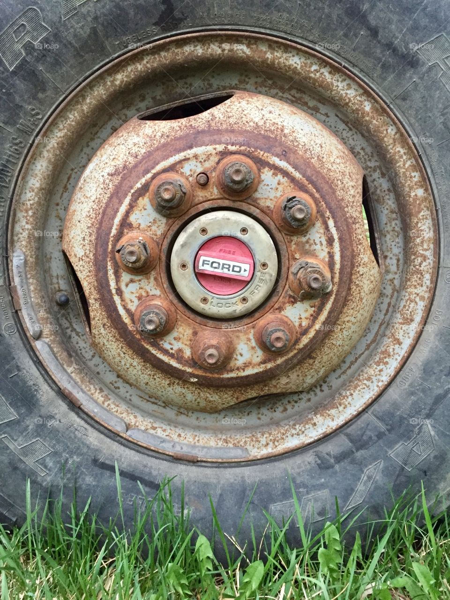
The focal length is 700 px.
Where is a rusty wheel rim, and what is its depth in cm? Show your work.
Location: (390, 214)
Endpoints: (18, 299), (429, 191)
Span in the image = √((429 − 18)² + (299 − 191)²) = 425 px
Real span ≈ 42.4 cm
Depth = focal length × real span ÷ span in the image = 700 × 42.4 ÷ 425 = 69.8 cm
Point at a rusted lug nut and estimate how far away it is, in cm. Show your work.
Location: (310, 278)
Endpoints: (291, 272), (331, 285)
Span in the image = √((331 − 291)² + (285 − 272)²) = 42 px
Real span ≈ 4.0 cm
Depth = focal length × real span ÷ span in the image = 700 × 4.0 ÷ 42 = 66.7 cm
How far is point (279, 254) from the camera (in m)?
0.663
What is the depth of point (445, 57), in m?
0.639
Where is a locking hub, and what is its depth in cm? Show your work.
Location: (224, 265)
Endpoints: (214, 317), (233, 210)
Span in the image = √((233 − 214)² + (317 − 210)²) = 109 px
Real span ≈ 10.2 cm
Depth = focal length × real span ÷ span in the image = 700 × 10.2 ÷ 109 = 65.5 cm
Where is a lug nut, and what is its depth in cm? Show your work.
Location: (137, 252)
Endpoints: (118, 242), (155, 264)
Span in the image = √((155 − 118)² + (264 − 242)²) = 43 px
Real span ≈ 4.0 cm
Depth = focal length × real span ÷ span in the image = 700 × 4.0 ÷ 43 = 65.1 cm
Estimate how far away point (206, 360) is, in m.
0.660
